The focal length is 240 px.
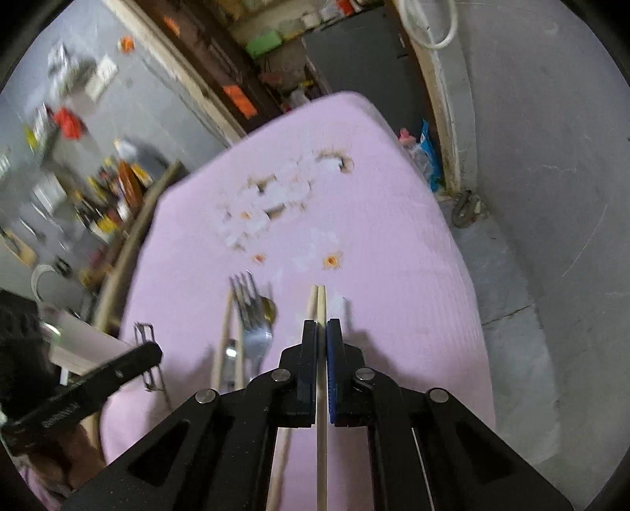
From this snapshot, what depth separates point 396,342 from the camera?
4.99 inches

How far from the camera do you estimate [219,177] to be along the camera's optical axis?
0.38 m

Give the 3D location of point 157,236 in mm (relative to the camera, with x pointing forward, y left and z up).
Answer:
(396, 309, 56)

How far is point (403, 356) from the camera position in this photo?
12.1cm

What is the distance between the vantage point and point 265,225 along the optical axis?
0.807 feet

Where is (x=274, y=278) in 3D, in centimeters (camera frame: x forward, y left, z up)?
(19.4, 3.4, -1.1)

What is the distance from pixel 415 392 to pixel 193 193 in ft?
1.52

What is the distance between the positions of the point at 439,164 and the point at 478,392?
111.3cm

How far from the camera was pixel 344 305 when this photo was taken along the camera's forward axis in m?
0.15

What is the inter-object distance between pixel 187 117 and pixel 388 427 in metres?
0.90

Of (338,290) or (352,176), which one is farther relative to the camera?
(352,176)

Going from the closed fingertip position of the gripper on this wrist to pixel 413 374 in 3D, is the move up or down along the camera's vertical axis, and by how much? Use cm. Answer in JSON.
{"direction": "down", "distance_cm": 2.2}

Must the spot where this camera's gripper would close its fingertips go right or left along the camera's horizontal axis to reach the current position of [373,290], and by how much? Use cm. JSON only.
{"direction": "right", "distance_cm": 3.5}

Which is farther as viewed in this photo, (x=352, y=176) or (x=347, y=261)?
(x=352, y=176)

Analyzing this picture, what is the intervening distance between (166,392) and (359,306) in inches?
8.50

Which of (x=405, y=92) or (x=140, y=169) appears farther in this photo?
(x=405, y=92)

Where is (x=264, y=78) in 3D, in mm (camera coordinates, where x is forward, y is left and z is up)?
(1271, 356, 1292)

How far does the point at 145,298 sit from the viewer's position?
31.1 centimetres

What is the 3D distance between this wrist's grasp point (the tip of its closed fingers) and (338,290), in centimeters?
3.9

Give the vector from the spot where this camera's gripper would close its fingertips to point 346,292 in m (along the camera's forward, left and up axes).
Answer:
(0.028, -0.018, 0.019)

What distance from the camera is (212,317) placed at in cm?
21.1

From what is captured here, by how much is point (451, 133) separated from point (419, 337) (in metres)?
0.90

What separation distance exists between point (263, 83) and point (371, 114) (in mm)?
1425

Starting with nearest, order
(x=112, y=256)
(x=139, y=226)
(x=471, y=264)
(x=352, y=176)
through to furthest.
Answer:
(x=352, y=176)
(x=112, y=256)
(x=139, y=226)
(x=471, y=264)

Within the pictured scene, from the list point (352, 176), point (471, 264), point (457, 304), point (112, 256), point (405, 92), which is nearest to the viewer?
point (457, 304)

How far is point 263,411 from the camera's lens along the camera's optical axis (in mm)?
62

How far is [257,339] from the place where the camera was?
17.0cm
